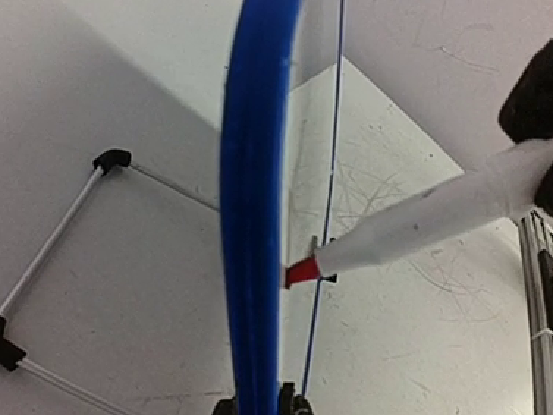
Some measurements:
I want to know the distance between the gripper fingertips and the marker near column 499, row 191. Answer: Estimated at 6.4 centimetres.
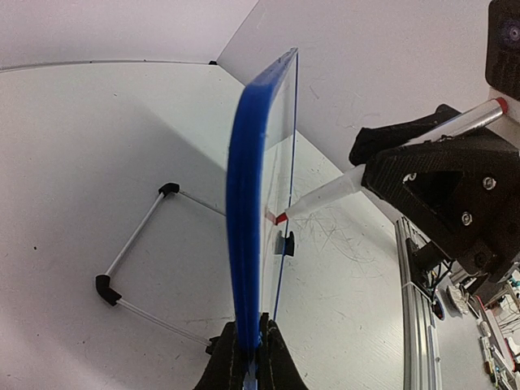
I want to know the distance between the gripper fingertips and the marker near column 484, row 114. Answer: Estimated at 14.5 centimetres.
